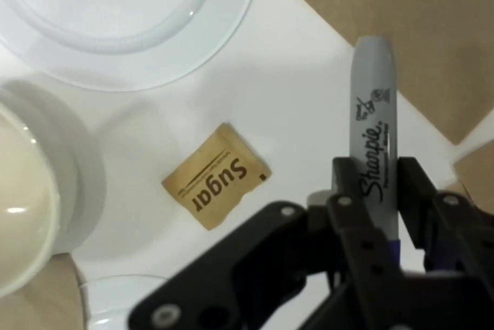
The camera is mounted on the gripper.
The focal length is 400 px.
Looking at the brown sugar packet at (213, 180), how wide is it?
0.061 meters
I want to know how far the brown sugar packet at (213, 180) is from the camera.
0.267 meters
